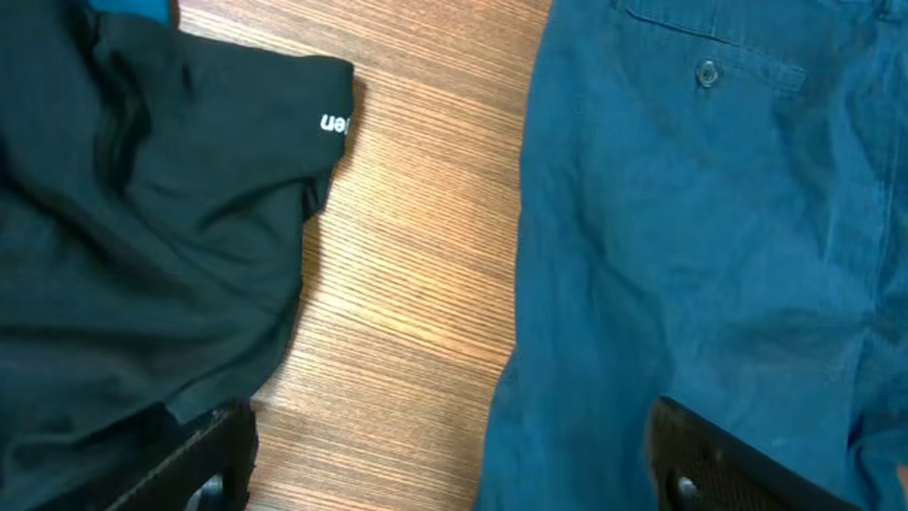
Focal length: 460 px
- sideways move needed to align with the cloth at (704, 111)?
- right 14.6 cm
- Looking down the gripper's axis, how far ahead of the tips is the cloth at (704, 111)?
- 20.7 cm
